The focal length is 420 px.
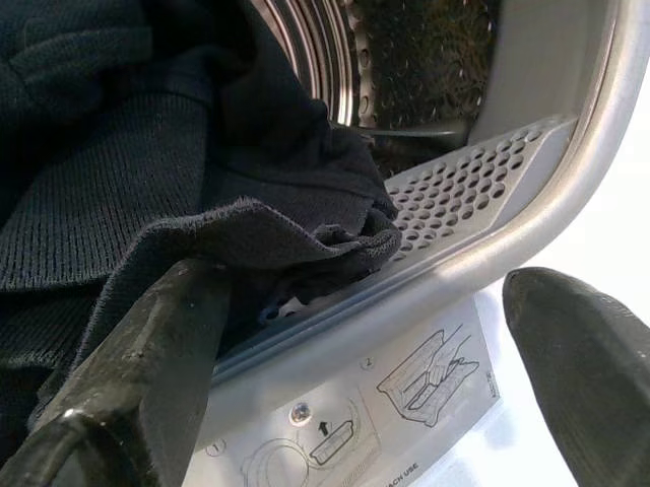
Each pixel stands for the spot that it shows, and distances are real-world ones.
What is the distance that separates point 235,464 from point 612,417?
0.099m

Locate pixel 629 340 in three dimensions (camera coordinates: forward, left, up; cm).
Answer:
(6.5, -4.7, -1.5)

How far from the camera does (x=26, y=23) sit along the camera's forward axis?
0.367 ft

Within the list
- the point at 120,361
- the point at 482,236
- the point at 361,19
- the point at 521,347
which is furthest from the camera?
the point at 361,19

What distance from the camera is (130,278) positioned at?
0.084 metres

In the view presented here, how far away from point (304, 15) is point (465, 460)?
0.625 meters

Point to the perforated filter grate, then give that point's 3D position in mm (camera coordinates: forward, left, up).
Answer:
[468, 193], at (170, -57, 20)

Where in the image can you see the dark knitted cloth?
(152, 152)

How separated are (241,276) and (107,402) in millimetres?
45

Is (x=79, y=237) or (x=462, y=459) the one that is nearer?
(x=79, y=237)

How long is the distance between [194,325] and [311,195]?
75 millimetres

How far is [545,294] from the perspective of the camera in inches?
3.30

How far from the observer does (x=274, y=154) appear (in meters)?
0.145

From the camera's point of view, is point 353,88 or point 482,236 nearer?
point 482,236

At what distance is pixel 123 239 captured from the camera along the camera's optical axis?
10.1cm

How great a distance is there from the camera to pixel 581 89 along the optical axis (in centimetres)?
17.0

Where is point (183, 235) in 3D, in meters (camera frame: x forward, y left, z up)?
(0.083, 0.029, 0.001)

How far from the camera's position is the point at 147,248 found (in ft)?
0.267

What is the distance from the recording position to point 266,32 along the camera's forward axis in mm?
137
